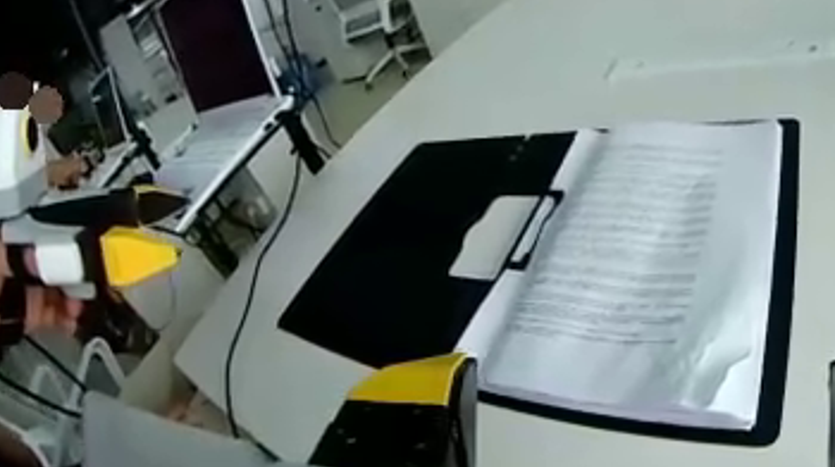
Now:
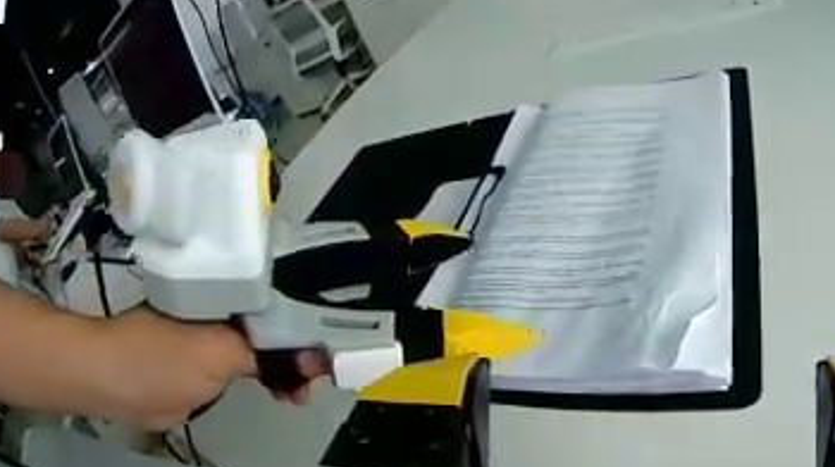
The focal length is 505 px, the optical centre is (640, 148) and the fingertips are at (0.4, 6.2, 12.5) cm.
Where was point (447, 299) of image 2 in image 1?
[504, 317]
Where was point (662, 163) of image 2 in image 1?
[713, 210]
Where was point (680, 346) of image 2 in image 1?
[717, 391]
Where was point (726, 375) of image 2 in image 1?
[751, 417]
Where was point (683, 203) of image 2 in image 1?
[730, 254]
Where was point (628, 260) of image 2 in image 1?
[676, 303]
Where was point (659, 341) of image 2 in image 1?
[698, 384]
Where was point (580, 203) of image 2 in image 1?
[635, 241]
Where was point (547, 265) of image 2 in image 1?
[601, 298]
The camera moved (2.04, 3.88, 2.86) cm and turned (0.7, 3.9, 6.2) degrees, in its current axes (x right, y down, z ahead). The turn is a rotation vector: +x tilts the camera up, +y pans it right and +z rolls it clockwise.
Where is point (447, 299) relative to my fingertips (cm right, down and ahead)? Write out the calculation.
Same point in image 1: (504, 317)
Lens distortion: noticeable, but triangulation still works here
Without the rotation = (504, 317) rotated by (-0.7, -3.9, -6.2) degrees = (486, 343)
Disparity in y = 343 - 299 = 44 px
Pixels from centre = 343 - 148 = 195 px
Depth = (focal length * move down - pixels from centre * move ahead) / disparity = (505 * 3.88 - 195 * 2.86) / 44 = (1959.4 - 557.7) / 44 = 1401.7 / 44 = 31.9 cm
Right of the camera: about -13.3 cm
Down from the camera: about 10.4 cm
From the fingertips = (right, down, depth) - fingertips = (-13.3, 10.4, 31.9) - (0.4, 6.2, 12.5) = (-13.7, 4.2, 19.4) cm
Between the fingers? no
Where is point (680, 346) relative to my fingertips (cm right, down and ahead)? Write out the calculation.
Same point in image 1: (717, 391)
Lens distortion: too large to triangulate
Depth: about 23.7 cm
Right of the camera: about 2.0 cm
Down from the camera: about 9.9 cm
From the fingertips = (right, down, depth) - fingertips = (2.0, 9.9, 23.7) - (0.4, 6.2, 12.5) = (1.6, 3.7, 11.2) cm
Between the fingers? no
